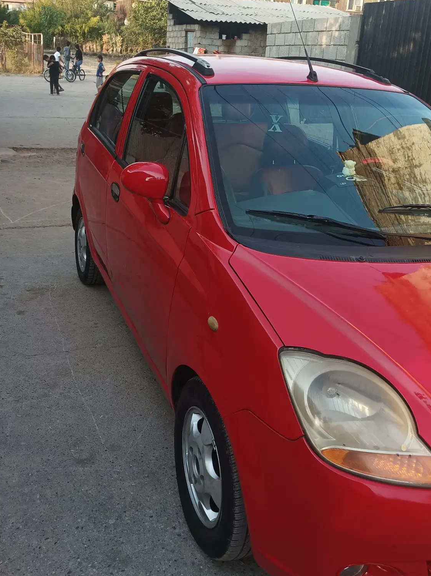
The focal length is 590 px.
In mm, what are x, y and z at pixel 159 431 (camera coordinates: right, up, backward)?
(-296, -755, -3177)

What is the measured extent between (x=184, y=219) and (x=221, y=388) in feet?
2.64

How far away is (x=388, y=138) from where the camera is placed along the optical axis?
2.98 m

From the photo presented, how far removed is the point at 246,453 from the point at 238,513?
0.27 meters

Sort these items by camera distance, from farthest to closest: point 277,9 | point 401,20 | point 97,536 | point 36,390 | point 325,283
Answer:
point 277,9 > point 401,20 > point 36,390 > point 97,536 > point 325,283

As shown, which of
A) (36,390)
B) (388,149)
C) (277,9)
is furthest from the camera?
(277,9)

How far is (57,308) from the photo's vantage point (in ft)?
14.9

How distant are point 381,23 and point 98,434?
777 centimetres

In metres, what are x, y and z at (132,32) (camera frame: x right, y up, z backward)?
(-7.13, 22.02, -49.56)

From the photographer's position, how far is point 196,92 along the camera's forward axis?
2829mm

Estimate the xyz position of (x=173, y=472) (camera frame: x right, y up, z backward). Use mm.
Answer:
(-200, -872, -2866)

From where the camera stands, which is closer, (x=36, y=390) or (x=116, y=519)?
(x=116, y=519)

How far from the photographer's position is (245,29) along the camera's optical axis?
21.2m

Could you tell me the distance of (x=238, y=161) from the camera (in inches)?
104

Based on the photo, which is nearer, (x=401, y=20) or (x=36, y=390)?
(x=36, y=390)

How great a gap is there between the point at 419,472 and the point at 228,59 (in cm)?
259

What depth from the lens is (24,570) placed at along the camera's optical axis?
7.43 feet

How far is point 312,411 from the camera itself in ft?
5.82

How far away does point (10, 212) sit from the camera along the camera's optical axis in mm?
7125

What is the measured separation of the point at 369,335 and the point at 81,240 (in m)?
3.39

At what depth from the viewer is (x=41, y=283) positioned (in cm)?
502

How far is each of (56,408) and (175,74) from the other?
76.4 inches

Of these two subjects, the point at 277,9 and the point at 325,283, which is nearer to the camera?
the point at 325,283
